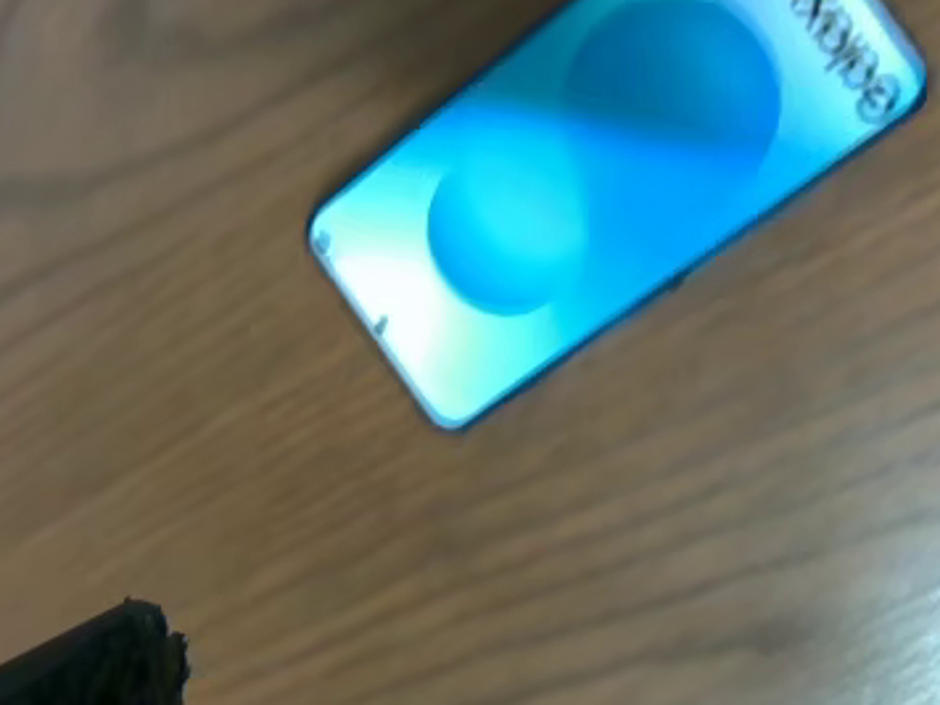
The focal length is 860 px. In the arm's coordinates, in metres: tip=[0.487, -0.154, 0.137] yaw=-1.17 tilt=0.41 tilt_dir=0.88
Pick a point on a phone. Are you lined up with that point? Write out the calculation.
Phone: at (727, 64)
Spot straight below the gripper: (691, 430)
Error right in the image ≈ 0.007 m
Error up in the image ≈ 0.093 m
Image right, in the arm's axes = (cos(yaw), sin(yaw)) = (cos(-1.17), sin(-1.17)) = (0.390, -0.921)
Image up, in the arm's axes = (-sin(yaw), cos(yaw)) = (0.921, 0.390)
Move = error right × image right + error up × image up = 0.007 × (0.390, -0.921) + 0.093 × (0.921, 0.390) = (0.088, 0.030) m
Target = tip + move = (0.487, -0.154) + (0.088, 0.030) = (0.575, -0.124) m
Distance to move = √(0.088² + 0.030²) = 0.093 m
Lined up (within 0.02 m)? 0.093 ≥ 0.02, so no
